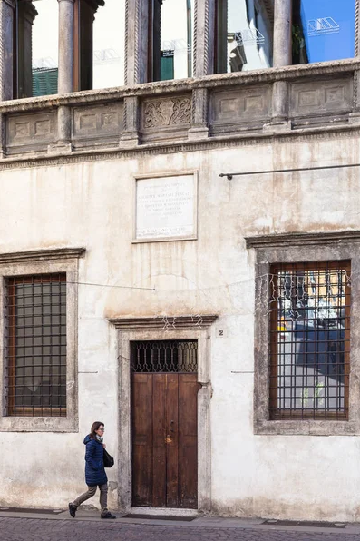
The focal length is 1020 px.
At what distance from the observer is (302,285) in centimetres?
1410

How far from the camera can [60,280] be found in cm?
1560

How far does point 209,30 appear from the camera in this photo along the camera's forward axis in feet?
49.9

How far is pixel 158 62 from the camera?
621 inches

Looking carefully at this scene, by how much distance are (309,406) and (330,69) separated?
460 centimetres

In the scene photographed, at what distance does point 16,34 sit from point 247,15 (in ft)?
13.0

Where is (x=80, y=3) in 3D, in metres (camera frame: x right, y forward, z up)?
(-1.58, 16.22, 4.23)

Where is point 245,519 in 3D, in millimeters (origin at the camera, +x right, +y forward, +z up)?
(883, 13852, -3365)

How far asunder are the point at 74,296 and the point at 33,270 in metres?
0.83

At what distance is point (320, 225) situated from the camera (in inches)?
546

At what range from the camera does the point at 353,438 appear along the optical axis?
13.4 metres

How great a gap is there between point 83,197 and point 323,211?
3.72 m

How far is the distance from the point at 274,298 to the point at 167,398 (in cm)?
213

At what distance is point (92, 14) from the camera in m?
16.2

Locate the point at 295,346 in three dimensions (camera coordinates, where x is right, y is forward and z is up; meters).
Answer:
(1.58, 14.10, -1.04)

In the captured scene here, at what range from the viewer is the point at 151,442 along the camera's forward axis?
14.7 meters

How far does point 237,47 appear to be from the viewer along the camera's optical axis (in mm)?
15211

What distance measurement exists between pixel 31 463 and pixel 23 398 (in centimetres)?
105
